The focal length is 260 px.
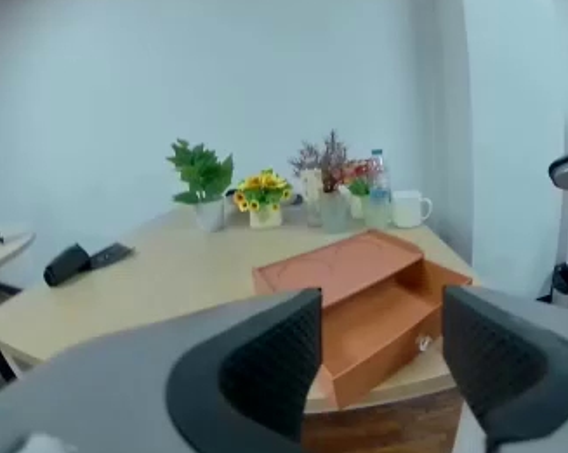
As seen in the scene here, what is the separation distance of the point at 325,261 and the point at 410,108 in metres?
1.01

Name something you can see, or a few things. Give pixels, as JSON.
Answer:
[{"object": "box", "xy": [358, 299]}]

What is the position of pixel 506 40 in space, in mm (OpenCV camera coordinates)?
(897, -786, 649)

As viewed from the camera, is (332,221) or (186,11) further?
(186,11)

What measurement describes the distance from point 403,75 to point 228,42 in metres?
0.87

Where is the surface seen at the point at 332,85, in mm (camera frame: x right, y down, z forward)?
(193, -647, 1092)

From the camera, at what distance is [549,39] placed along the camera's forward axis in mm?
576

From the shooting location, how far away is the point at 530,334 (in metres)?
0.04

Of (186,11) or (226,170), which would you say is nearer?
(226,170)

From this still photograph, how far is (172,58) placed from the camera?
1180mm

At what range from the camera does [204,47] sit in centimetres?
113.6

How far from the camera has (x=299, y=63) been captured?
1.08 meters

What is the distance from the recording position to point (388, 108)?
1.08 metres

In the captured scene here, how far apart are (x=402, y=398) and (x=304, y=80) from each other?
3.969ft

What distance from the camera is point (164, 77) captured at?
4.002 feet

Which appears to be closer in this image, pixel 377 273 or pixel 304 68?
pixel 377 273

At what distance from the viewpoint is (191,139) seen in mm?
1301

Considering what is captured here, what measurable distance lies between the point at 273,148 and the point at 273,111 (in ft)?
0.56
